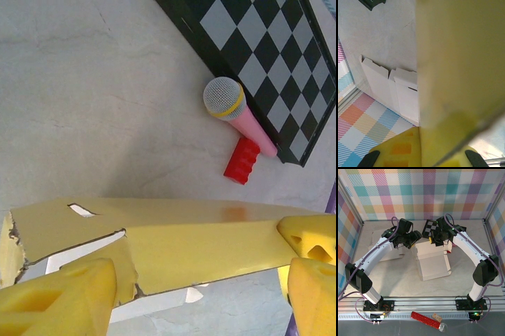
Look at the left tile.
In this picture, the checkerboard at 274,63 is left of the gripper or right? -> That's right.
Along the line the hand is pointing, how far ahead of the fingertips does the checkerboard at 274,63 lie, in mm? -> Around 335 millimetres to go.
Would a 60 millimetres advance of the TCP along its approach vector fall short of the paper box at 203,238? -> nope
